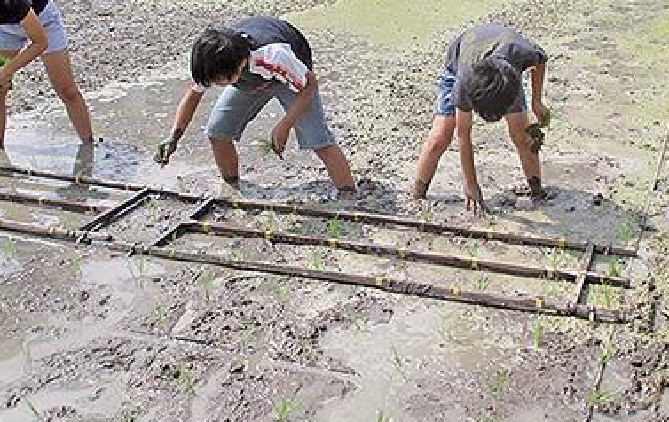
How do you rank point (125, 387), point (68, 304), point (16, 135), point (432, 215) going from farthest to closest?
point (16, 135)
point (432, 215)
point (68, 304)
point (125, 387)

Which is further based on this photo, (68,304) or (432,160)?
(432,160)

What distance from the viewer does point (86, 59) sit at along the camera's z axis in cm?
885

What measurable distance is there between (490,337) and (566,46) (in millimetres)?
5568

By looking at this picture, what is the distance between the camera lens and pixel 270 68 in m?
4.86

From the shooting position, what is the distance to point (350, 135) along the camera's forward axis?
6.49 metres

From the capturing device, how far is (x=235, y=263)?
4.55 metres

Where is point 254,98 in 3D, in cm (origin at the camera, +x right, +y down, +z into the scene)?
(-44, -62, 533)

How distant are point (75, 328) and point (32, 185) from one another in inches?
75.5

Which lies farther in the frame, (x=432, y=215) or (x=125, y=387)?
(x=432, y=215)

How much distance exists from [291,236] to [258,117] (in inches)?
97.5

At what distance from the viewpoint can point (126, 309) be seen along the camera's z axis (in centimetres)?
421

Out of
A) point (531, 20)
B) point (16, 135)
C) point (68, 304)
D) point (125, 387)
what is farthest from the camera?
point (531, 20)

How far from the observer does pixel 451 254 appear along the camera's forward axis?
4.62 meters

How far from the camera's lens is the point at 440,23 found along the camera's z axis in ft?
32.9

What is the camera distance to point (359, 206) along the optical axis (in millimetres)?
5249

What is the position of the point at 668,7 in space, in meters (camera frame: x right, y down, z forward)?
(3.73, -2.27, 10.65)

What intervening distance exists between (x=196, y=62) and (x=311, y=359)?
163cm

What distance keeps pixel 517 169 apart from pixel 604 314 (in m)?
1.92

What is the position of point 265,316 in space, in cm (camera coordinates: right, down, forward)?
(-29, 44, 410)

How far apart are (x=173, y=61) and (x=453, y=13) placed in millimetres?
3451

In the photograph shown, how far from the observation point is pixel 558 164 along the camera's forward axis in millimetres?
5791
